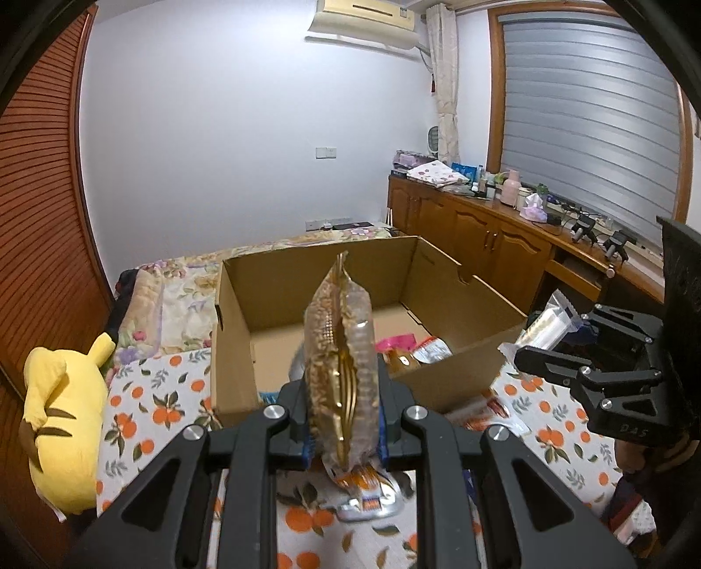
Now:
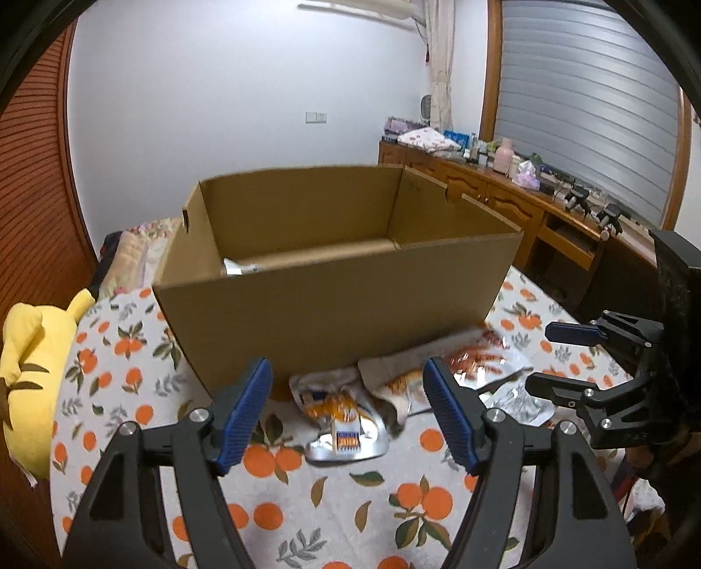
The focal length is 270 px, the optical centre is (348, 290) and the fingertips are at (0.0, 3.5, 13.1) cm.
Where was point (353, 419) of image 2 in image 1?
[375, 486]
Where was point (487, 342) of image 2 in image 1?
[490, 412]
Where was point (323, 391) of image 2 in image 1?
[350, 465]
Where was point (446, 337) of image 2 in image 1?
[454, 411]
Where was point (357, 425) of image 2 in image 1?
[378, 491]
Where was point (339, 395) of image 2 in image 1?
[364, 468]
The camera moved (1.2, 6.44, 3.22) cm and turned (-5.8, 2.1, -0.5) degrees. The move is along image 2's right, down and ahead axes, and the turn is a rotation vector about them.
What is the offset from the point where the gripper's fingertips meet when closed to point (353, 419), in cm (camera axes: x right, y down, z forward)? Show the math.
In image 1: (375, 486)
Lens distortion: too large to triangulate
Depth by eye ≈ 18.7 cm
Right of the camera ≈ 0.4 cm
Down from the camera ≈ 9.7 cm
Offset = (right, down, depth) - fingertips = (0.4, 9.7, 18.7) - (0.0, 3.5, 13.1) = (0.4, 6.2, 5.6) cm
Would closing now pinch that exact spot? no
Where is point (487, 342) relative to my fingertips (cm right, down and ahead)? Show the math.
In image 1: (490, 412)
Lens distortion: too large to triangulate
Depth by eye ≈ 25.4 cm
Right of the camera ≈ 14.6 cm
Down from the camera ≈ 5.4 cm
Offset = (right, down, depth) - fingertips = (14.6, 5.4, 25.4) - (0.0, 3.5, 13.1) = (14.6, 1.9, 12.3) cm
Would closing now pinch that exact spot? no
